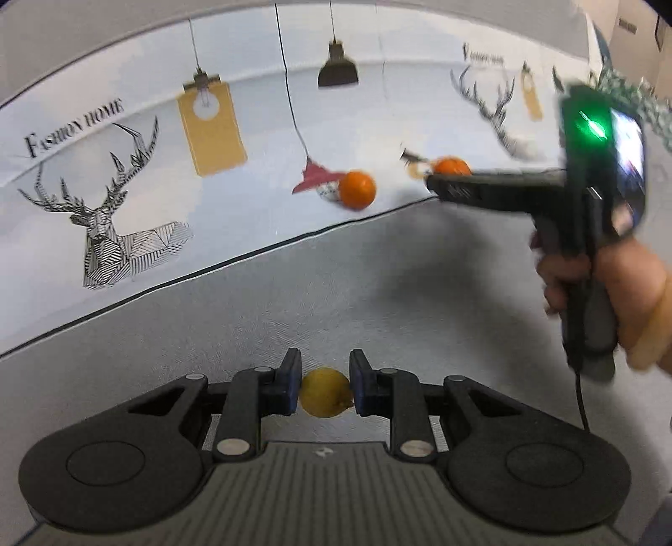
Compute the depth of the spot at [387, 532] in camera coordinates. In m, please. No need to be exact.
0.04 meters
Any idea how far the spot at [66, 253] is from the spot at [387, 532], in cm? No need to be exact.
36 centimeters
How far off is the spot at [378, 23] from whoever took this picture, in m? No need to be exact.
0.30 meters
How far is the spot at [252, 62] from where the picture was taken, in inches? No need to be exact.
11 inches
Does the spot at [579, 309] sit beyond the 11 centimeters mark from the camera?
Yes
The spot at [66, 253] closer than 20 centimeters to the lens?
No
